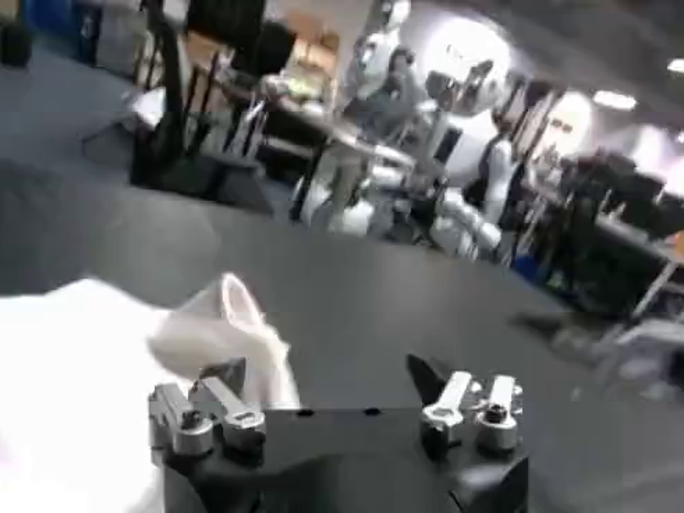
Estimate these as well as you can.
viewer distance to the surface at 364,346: 0.4 m
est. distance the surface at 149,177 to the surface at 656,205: 4.0 m
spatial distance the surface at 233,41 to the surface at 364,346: 2.1 m
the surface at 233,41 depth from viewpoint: 2.2 m
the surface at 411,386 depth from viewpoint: 0.4 m
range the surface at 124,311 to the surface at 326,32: 7.4 m
